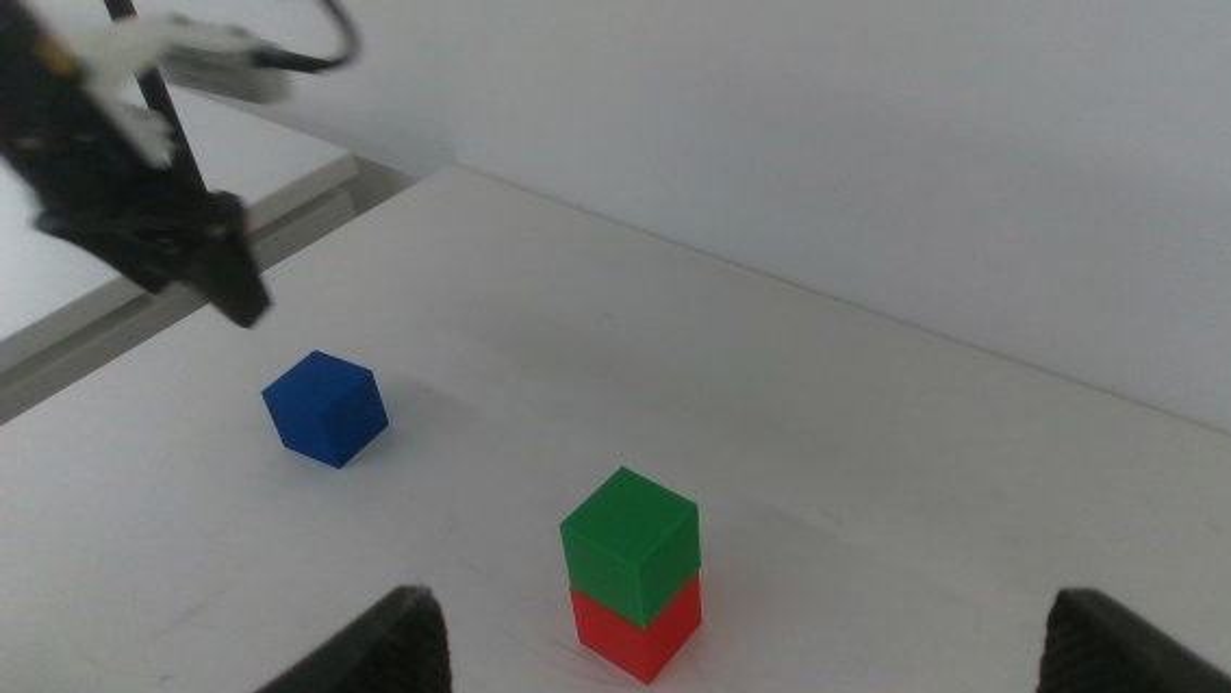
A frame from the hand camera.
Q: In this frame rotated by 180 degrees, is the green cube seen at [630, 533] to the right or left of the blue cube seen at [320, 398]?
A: left
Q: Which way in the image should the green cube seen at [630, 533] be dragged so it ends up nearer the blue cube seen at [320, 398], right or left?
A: left
